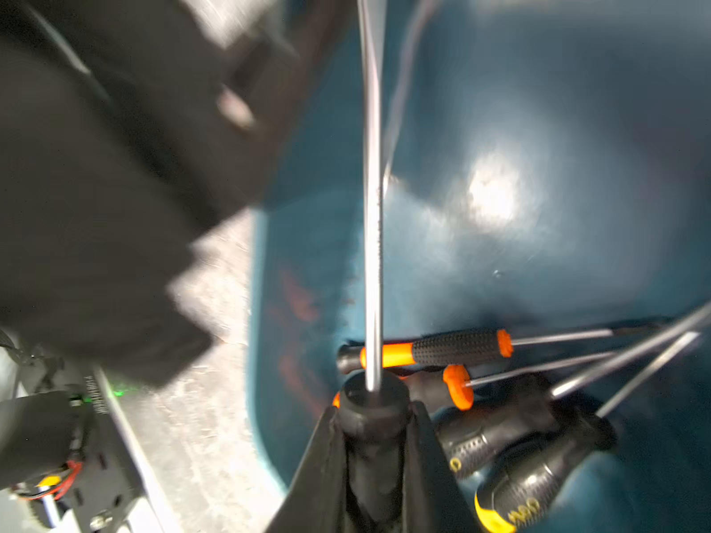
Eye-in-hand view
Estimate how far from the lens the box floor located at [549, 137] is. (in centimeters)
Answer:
About 10.3 centimeters from the camera.
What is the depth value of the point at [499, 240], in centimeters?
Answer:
Looks like 11.9 centimeters.
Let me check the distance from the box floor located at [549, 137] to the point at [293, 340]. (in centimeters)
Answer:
Around 12.9 centimeters.
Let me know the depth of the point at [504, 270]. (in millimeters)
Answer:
Around 121 millimeters.
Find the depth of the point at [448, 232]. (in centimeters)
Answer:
Approximately 12.7 centimeters.
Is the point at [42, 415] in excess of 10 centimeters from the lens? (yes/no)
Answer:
Yes
